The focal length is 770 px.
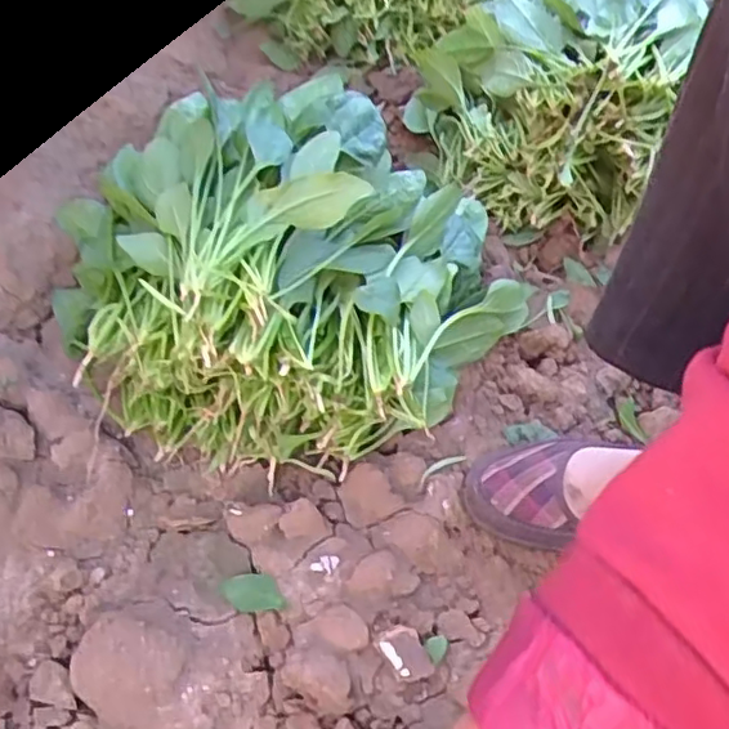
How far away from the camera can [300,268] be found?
56.4 centimetres

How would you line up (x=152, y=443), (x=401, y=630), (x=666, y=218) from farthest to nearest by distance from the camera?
(x=152, y=443) → (x=401, y=630) → (x=666, y=218)

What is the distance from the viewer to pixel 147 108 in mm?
824

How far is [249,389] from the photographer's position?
583 mm

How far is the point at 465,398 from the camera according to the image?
67.5cm

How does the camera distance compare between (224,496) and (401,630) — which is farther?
(224,496)

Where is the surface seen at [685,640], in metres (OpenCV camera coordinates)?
(0.108, 0.093, 0.257)

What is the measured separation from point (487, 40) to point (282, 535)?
672mm

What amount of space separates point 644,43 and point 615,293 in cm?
45.5

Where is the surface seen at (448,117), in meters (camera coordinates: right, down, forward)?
(0.099, -0.288, 0.898)

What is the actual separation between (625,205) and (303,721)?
629mm

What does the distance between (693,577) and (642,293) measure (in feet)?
0.75

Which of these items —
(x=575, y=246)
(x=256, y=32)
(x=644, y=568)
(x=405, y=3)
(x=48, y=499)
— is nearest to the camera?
(x=644, y=568)

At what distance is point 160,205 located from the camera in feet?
1.94

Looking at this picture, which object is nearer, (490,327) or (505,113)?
(490,327)

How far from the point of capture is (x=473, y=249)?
2.277ft

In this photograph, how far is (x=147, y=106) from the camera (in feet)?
2.71

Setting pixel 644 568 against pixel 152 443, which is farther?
pixel 152 443

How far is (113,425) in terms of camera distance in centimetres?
62.2

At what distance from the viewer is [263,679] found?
1.651ft

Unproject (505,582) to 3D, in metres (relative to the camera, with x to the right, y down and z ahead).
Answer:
(0.104, 0.161, 0.565)

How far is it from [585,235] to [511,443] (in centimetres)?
31.2

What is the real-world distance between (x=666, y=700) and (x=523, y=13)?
907 millimetres
